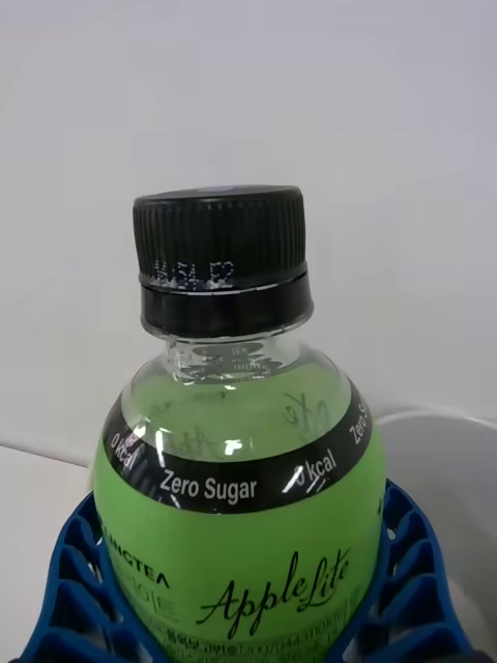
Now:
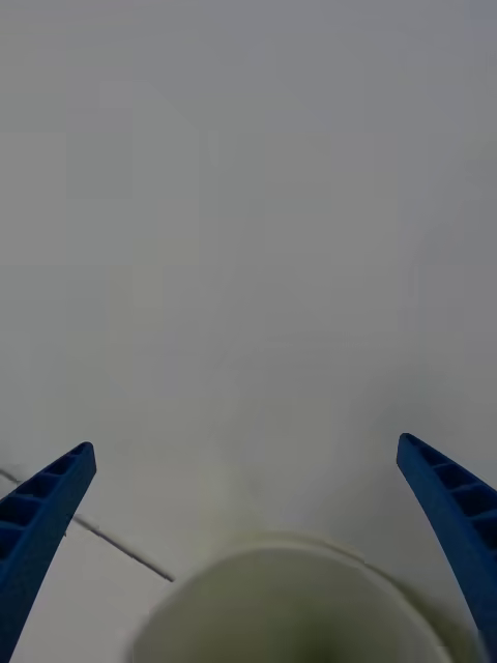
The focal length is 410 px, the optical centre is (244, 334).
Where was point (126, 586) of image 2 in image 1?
[82, 488]
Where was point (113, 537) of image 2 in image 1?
[64, 455]
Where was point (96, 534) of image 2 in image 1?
[47, 458]
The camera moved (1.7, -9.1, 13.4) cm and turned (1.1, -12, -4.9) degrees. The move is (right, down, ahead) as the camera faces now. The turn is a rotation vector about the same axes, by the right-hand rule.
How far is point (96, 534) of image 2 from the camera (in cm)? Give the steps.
Match in image 1: (47, 458)
Lens distortion: small
Without the rotation = (47, 458) rotated by (-1.1, 12, 4.9) degrees = (134, 444)
Parallax in y = 444 - 534 = -90 px
Pixels from centre = 444 - 334 = 110 px
Depth = (focal length * move down - pixels from centre * move ahead) / parallax = (410 * (-9.1) - 110 * 13.4) / (-90) = (-3731 - 1474) / (-90) = -5205 / (-90) = 57.8 cm
